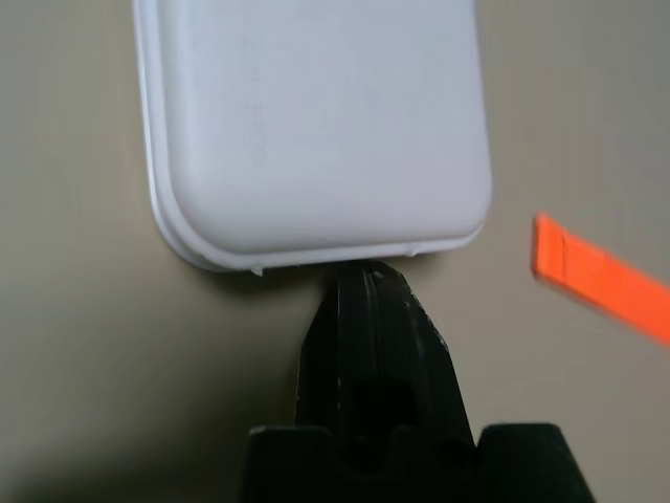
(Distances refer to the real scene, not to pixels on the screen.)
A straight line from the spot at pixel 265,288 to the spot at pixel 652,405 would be 6.7 inches long.
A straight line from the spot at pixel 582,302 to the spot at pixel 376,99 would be 4.9 inches long.
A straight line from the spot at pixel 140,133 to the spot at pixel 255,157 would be 1.2 inches long.
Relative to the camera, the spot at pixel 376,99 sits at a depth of 3.8 inches.
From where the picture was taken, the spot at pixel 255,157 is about 3.4 inches away.
